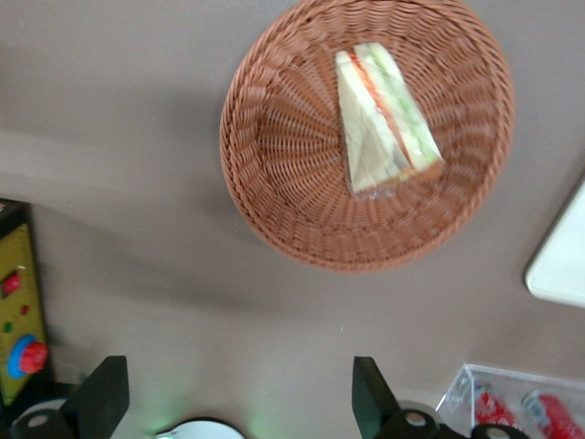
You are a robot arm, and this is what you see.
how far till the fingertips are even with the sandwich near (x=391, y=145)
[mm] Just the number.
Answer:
180
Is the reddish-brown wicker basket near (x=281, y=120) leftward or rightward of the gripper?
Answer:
right
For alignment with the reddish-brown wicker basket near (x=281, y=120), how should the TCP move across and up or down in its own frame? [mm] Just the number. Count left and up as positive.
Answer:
(-24, 138)
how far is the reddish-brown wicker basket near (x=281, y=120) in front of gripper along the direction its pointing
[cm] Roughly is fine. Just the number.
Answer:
28
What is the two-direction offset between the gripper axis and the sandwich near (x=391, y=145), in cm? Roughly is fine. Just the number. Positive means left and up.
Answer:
(-11, 10)
